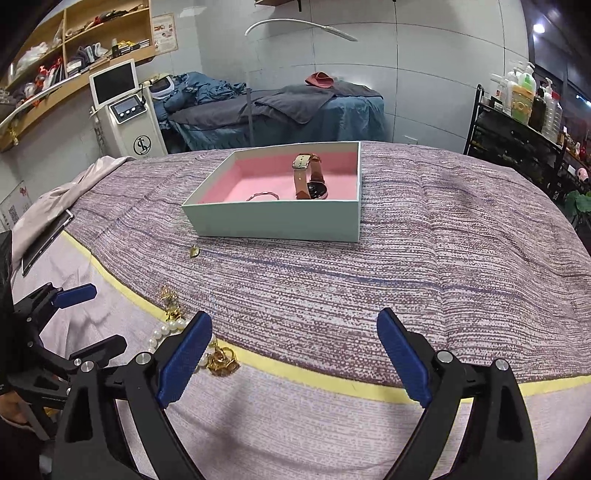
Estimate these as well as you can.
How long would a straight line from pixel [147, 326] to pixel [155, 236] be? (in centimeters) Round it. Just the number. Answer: 16
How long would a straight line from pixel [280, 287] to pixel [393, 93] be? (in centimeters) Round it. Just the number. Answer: 132
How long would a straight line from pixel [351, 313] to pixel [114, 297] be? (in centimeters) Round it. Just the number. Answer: 27
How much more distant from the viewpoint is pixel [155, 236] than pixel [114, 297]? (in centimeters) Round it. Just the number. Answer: 8
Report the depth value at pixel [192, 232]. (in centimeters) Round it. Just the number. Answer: 28
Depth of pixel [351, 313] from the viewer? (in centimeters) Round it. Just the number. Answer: 16
